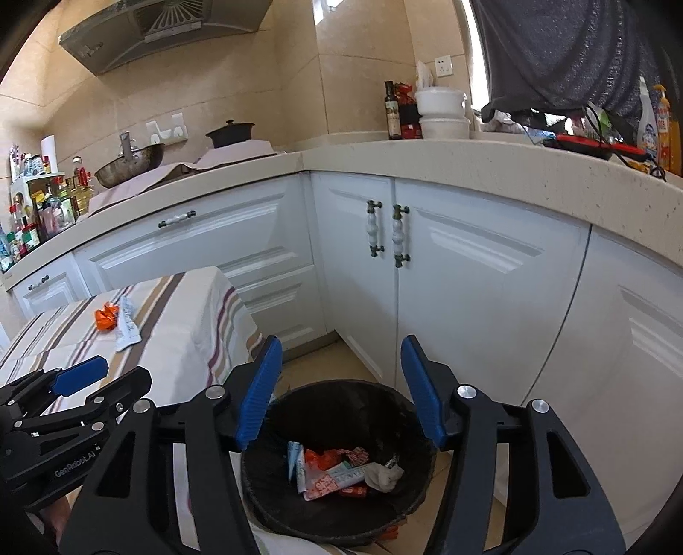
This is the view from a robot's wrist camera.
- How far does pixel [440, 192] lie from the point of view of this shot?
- Looking through the camera, pixel [440, 192] is about 352 millimeters away.
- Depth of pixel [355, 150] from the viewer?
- Measured from the camera, pixel [355, 150] is 468 millimeters away.
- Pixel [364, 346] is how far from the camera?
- Pixel [364, 346] has a depth from the camera of 827 millimeters.
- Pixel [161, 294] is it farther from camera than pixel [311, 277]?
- no
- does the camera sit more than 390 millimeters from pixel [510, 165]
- no
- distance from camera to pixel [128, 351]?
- The estimated depth of pixel [128, 351] from the camera is 249 millimeters.
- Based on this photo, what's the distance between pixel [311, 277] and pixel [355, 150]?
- distance from pixel [311, 277] to pixel [355, 150] is roughly 525 millimeters
